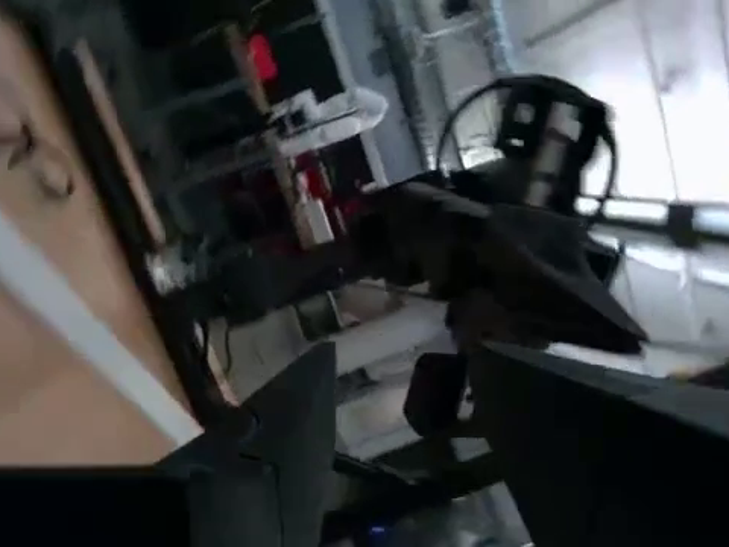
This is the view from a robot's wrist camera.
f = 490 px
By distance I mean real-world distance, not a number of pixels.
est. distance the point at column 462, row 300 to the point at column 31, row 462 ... 12 inches
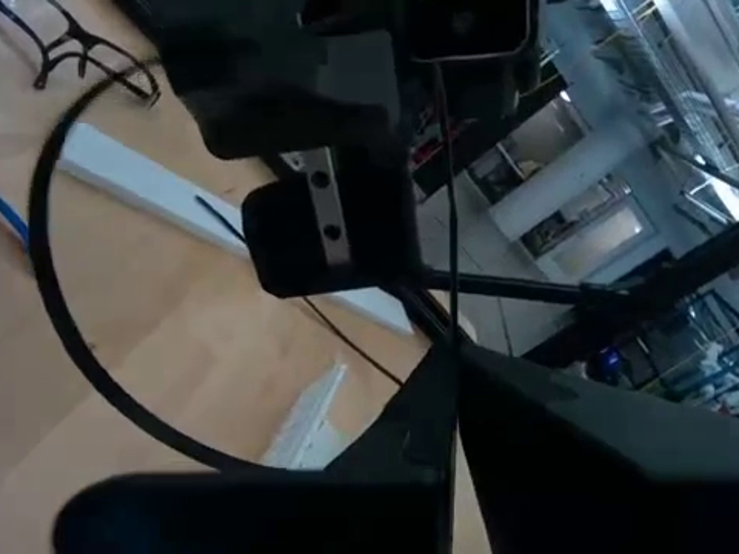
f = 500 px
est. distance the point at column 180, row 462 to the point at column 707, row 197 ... 201 inches
